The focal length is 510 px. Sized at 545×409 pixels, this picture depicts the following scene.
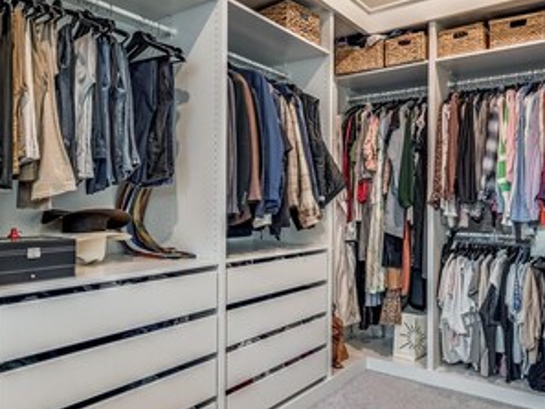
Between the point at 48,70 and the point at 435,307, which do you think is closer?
the point at 48,70

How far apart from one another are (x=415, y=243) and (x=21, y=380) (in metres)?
2.35

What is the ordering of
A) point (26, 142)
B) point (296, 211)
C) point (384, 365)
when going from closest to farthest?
point (26, 142)
point (296, 211)
point (384, 365)

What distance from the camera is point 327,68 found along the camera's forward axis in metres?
2.96

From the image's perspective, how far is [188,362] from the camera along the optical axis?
1.98 m

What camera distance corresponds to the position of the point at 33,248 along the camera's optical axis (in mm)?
1513

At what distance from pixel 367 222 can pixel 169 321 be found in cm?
173

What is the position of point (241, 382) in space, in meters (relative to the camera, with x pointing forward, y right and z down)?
(2.28, -0.15, 0.79)

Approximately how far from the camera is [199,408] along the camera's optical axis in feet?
6.68

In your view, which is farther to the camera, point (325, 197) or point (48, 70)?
point (325, 197)

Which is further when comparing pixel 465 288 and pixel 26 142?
pixel 465 288

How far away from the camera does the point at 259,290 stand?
2.39 metres

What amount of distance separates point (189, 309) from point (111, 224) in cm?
46

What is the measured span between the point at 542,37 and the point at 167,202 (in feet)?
6.80

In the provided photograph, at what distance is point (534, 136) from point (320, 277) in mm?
1319

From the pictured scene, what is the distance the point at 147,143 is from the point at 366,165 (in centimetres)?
162

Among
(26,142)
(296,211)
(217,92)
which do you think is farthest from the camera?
(296,211)

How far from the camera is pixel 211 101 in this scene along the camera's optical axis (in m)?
2.18

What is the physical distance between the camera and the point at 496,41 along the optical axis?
2873mm

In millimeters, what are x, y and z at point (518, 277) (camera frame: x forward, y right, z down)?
(2841, 1291, 389)

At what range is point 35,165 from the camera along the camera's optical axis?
5.26ft

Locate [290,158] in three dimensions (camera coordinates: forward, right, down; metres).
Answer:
(2.61, 0.08, -0.23)

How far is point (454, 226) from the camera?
10.2 feet
